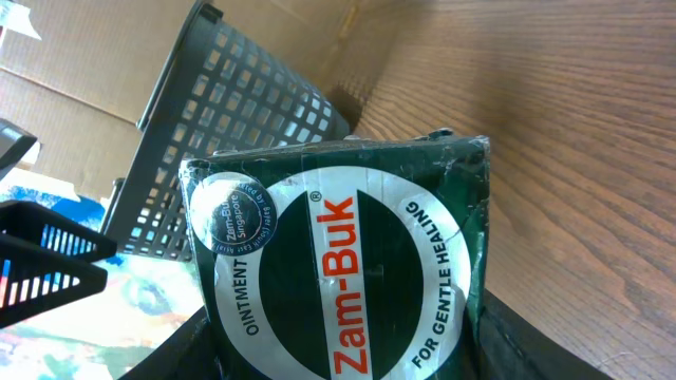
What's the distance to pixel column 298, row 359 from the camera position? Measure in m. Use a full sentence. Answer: The range from the camera to pixel column 298, row 359 is 0.075 m.
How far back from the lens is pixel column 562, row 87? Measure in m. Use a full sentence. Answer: As far as I can tell, pixel column 562, row 87 is 0.263 m from the camera.
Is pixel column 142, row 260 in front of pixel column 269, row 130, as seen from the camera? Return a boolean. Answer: false
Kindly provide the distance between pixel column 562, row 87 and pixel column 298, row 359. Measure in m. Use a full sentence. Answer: Measured in 3D, the distance from pixel column 562, row 87 to pixel column 298, row 359 is 0.287 m.
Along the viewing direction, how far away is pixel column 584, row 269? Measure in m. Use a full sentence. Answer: Along the camera's viewing axis, pixel column 584, row 269 is 0.203 m out.
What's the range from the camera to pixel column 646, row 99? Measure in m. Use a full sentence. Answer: Measured from the camera, pixel column 646, row 99 is 0.210 m away.
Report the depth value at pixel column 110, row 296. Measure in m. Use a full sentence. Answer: From the lens, pixel column 110, row 296 is about 0.917 m away.
